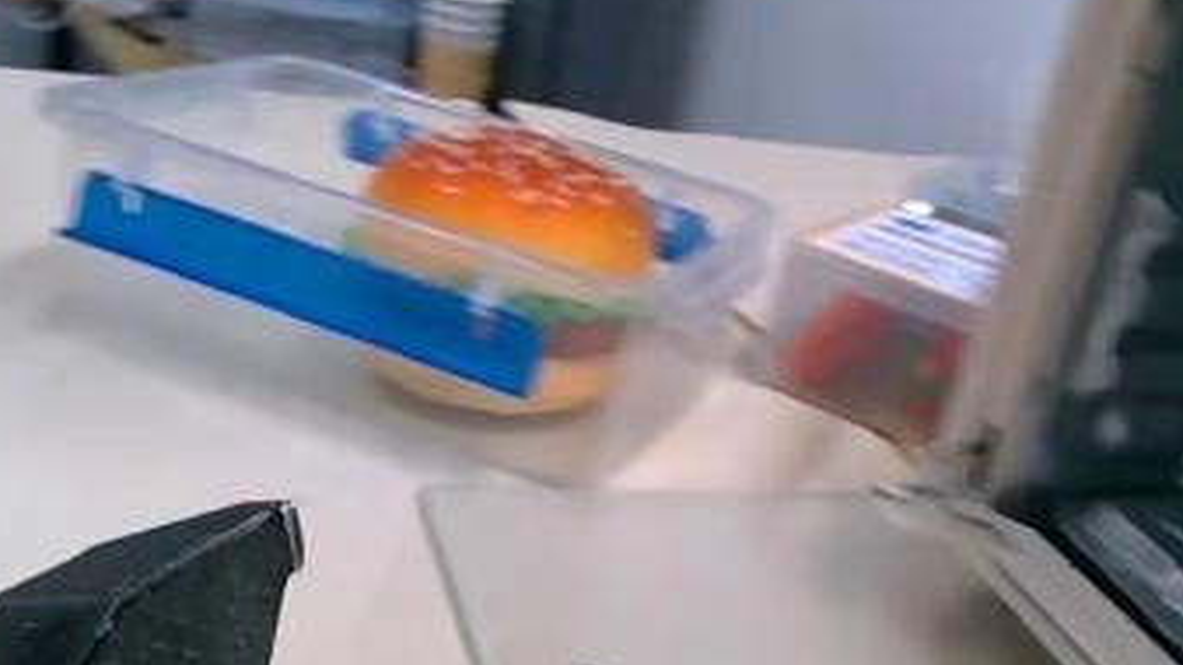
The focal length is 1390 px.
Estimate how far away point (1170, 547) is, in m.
0.343
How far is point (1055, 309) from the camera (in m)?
0.337
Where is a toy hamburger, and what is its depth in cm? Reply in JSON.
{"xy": [502, 187], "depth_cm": 40.6}
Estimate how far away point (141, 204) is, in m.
0.385
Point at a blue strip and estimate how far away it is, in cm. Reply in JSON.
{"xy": [355, 295], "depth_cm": 38.0}
